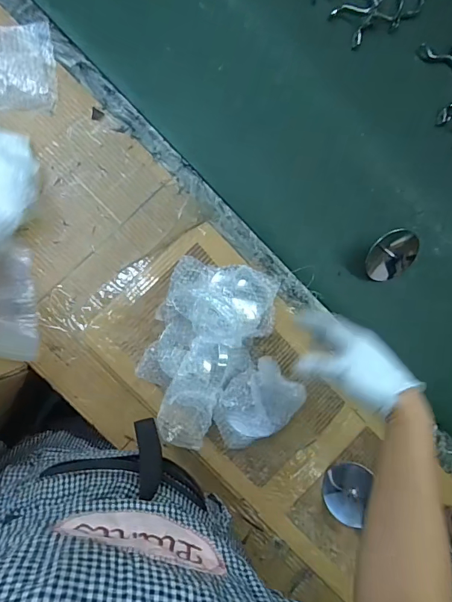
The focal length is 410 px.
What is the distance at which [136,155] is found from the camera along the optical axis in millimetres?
582

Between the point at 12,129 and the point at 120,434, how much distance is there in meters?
0.442

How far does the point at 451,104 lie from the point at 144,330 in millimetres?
581

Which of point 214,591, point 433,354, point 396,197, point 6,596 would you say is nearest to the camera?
point 6,596

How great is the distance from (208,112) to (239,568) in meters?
0.638

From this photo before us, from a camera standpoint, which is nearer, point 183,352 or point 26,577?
point 26,577

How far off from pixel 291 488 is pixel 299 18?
2.289ft

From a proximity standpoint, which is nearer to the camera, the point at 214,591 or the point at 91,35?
the point at 214,591

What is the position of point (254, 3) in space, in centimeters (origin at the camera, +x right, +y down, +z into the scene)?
(4.3, -44.8, 61.7)

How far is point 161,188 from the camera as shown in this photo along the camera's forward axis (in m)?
0.584

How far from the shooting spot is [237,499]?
1.926ft

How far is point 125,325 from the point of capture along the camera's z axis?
57.6 centimetres

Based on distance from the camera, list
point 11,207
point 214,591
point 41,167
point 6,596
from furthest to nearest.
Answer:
point 41,167, point 11,207, point 214,591, point 6,596

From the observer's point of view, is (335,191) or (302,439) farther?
(335,191)

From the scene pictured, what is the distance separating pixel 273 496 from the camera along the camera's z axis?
594 mm

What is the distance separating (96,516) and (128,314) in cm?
30.3

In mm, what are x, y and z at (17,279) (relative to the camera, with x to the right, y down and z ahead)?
(-282, -29, 554)

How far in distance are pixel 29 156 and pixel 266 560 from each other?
0.651 meters

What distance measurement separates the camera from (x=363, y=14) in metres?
0.606

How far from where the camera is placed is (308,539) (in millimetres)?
599

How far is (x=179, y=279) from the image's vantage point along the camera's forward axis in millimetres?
550

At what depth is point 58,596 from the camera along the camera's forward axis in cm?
19.6

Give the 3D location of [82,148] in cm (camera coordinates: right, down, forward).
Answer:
(-20.1, -21.3, 57.5)
